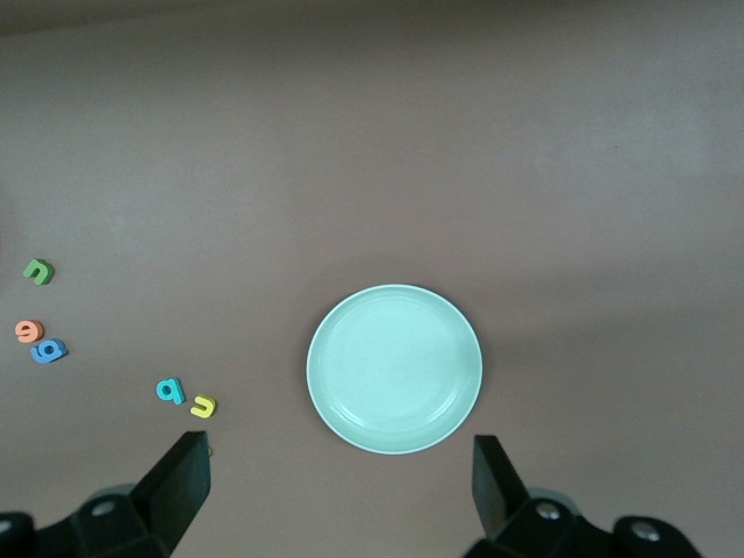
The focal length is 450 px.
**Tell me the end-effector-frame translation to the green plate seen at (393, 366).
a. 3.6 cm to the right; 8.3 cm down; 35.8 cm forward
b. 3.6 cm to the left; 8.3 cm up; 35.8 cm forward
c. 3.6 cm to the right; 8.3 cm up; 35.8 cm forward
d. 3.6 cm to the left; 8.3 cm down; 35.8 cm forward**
a

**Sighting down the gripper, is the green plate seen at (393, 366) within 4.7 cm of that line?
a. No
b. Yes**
a

